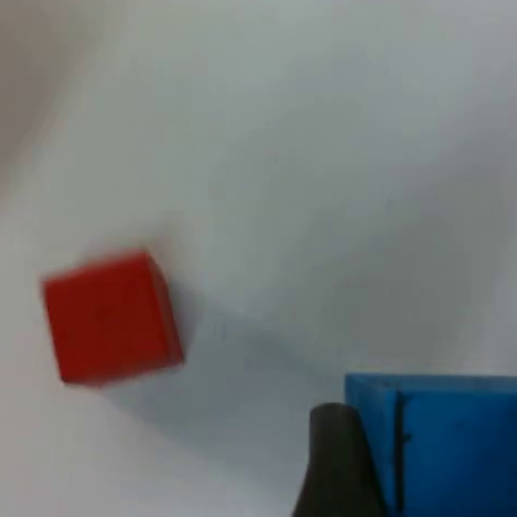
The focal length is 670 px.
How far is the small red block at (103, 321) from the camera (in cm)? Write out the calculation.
Physical size ≈ 3.2 cm
Edges: (52, 334), (170, 304)
Size in pixels = √((170 − 52)² + (334 − 304)²) = 122 px
Distance from the camera = focal length × physical size ÷ size in pixels = 670 × 3.2 ÷ 122 = 17.6 cm
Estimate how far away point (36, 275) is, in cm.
19.7
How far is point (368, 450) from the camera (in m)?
0.10
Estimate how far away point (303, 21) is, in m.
0.20
